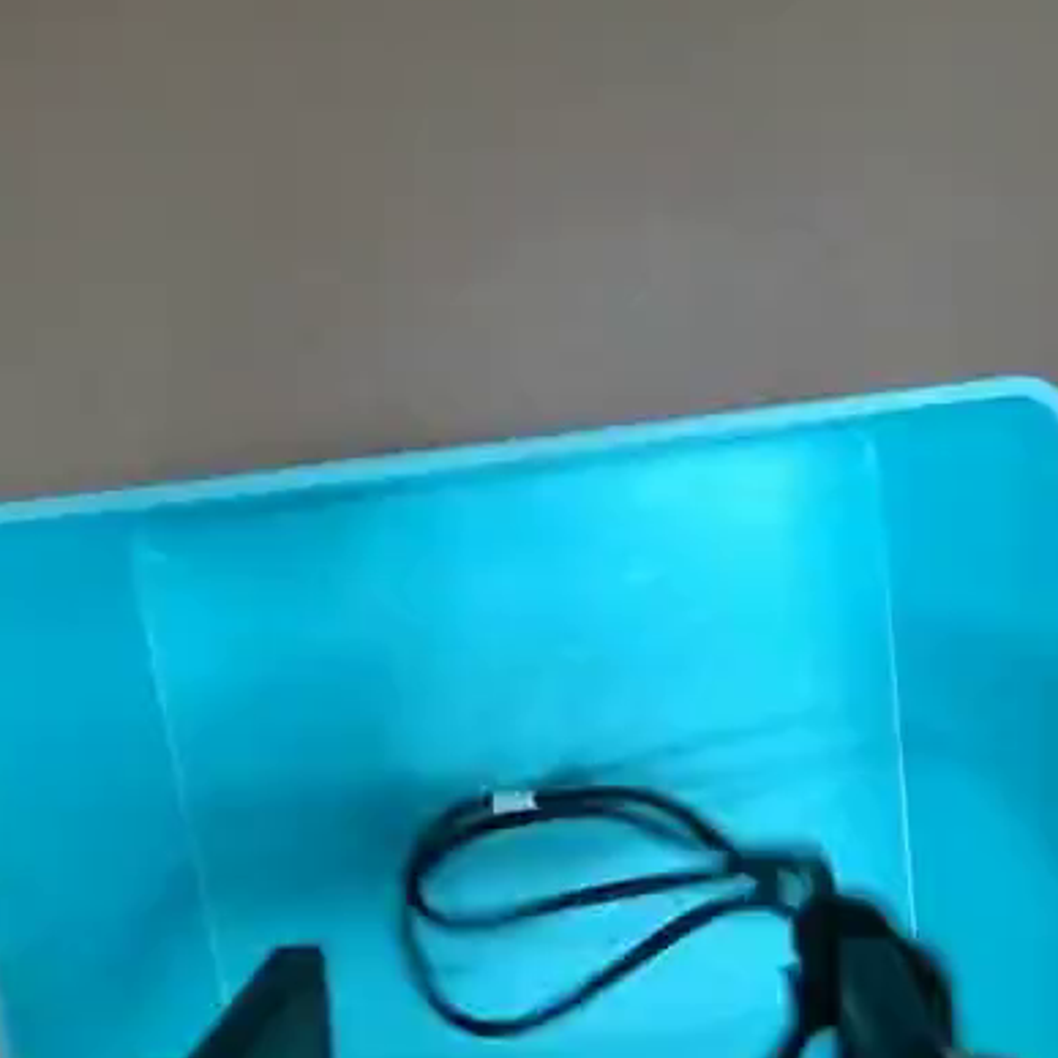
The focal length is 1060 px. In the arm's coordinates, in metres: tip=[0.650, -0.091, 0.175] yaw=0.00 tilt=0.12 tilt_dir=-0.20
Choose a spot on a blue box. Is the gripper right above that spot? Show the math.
Blue box: pixel (194, 704)
Going straight down, the gripper lands at: (558, 704)
Offset right in the image: about -0.104 m
Offset up in the image: about 0.003 m
Image right, in the arm's axes = (cos(yaw), sin(yaw)) = (cos(0.00), sin(0.00)) = (1.000, 0.000)
Image up, in the arm's axes = (-sin(yaw), cos(yaw)) = (0.000, 1.000)
Move = offset right * image right + offset up * image up = -0.104 * (1.000, 0.000) + 0.003 * (0.000, 1.000) = (-0.104, 0.003) m
Goal = tip + move = (0.650, -0.091) + (-0.104, 0.003) = (0.546, -0.088) m
Distance to move = sqrt((-0.104)^2 + 0.003^2) = 0.104 m
Lined up (within 0.02 m)? 0.104 >= 0.02, so no
